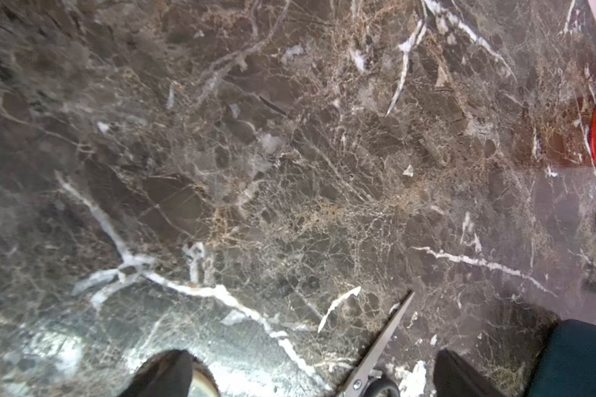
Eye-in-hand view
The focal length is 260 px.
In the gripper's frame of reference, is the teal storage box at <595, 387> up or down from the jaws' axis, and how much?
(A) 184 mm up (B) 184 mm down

B

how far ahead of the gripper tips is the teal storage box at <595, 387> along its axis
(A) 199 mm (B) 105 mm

B

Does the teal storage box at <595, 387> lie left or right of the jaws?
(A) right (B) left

A

